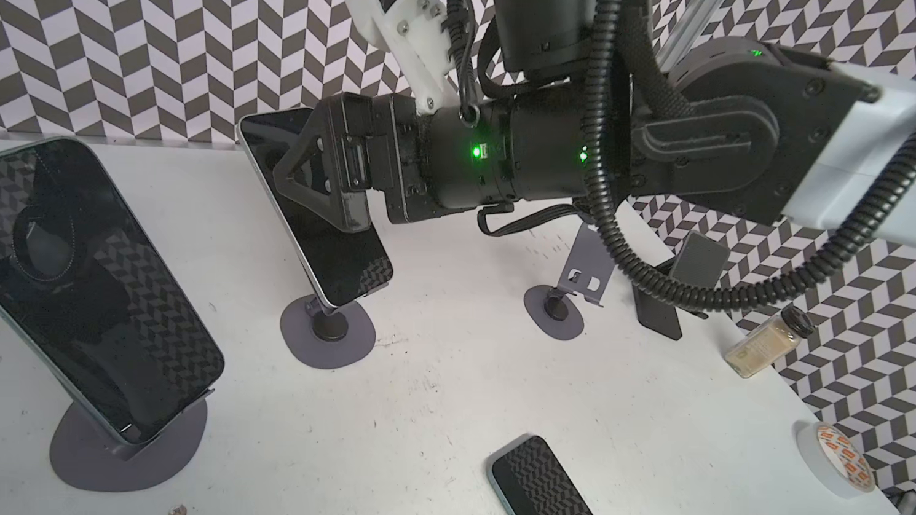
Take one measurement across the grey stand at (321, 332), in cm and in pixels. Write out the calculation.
Actual span ≈ 8.8 cm
Edges: (280, 326), (375, 341)
Apparent span = √((375 - 280)² + (341 - 326)²) = 96 px
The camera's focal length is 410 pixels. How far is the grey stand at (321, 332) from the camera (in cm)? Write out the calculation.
Distance from the camera = focal length · actual span / apparent span = 410 · 8.8 / 96 = 37.6 cm
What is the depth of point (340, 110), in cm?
22.8
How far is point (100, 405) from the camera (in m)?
0.221
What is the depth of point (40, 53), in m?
0.382
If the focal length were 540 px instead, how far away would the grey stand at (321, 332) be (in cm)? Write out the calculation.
Distance from the camera = focal length · actual span / apparent span = 540 · 8.8 / 96 = 49.5 cm
